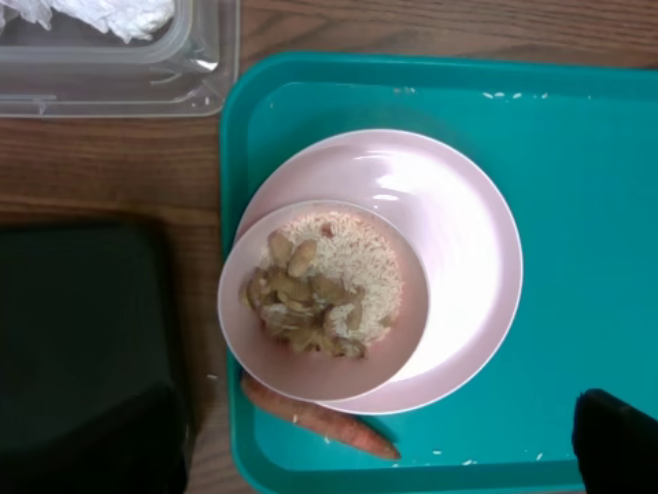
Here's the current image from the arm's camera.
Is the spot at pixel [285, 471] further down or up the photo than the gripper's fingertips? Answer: down
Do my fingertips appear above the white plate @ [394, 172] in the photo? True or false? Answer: false
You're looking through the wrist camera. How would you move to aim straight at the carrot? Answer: 3.3 cm left / 16.5 cm down
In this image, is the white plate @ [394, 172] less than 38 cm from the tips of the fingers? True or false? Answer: true
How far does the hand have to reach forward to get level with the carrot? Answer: 14.5 cm
